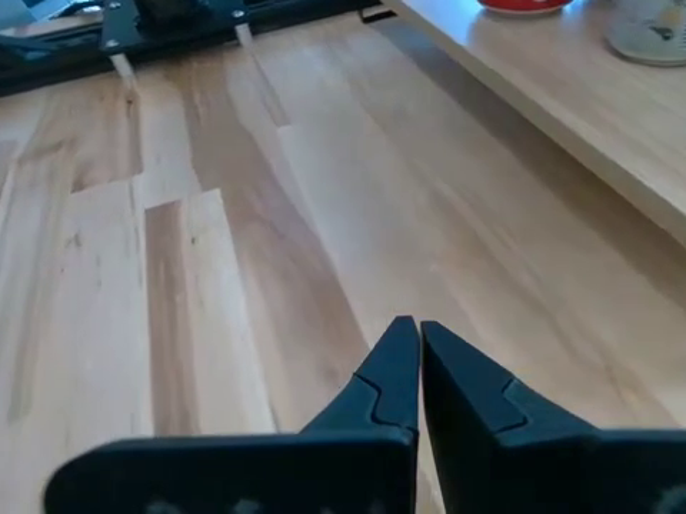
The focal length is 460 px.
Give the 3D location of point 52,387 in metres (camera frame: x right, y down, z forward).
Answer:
(-0.122, 0.055, 0.205)

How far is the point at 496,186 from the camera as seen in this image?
249 millimetres

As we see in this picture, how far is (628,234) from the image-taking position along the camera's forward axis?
0.211m

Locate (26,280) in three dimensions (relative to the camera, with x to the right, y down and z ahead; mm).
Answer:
(-164, 12, 254)

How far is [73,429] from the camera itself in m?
0.190

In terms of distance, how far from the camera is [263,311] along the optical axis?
0.705 feet

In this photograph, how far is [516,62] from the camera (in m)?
0.250

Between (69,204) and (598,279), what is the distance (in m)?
0.299

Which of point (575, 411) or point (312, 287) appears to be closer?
point (575, 411)

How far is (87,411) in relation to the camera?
19.4cm

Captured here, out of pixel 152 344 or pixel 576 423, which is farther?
pixel 152 344

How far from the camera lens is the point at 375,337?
0.195 metres

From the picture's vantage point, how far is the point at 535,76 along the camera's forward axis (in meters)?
0.236

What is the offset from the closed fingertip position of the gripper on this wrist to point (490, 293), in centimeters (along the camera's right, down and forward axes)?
(4.6, -0.3, 9.4)

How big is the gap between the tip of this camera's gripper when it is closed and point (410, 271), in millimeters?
111

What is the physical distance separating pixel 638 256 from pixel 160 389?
0.216 metres

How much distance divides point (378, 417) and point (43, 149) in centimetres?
37.3

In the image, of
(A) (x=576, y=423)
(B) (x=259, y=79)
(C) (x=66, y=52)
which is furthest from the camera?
(C) (x=66, y=52)

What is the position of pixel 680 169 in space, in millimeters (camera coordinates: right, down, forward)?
(134, -35, 172)

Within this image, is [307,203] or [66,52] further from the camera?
[66,52]

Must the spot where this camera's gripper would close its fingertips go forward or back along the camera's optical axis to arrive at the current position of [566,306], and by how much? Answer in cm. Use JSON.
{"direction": "forward", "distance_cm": 8.2}

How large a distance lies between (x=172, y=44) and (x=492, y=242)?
0.346m

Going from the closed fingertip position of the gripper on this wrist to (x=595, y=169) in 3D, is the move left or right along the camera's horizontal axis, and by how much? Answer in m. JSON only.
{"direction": "right", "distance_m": 0.090}

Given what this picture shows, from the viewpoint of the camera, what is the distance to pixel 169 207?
0.916 ft

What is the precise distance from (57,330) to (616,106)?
0.925ft

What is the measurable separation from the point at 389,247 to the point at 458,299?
0.046 metres

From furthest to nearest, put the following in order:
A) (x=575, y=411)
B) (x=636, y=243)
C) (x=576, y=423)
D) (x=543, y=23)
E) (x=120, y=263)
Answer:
(x=543, y=23)
(x=120, y=263)
(x=636, y=243)
(x=575, y=411)
(x=576, y=423)
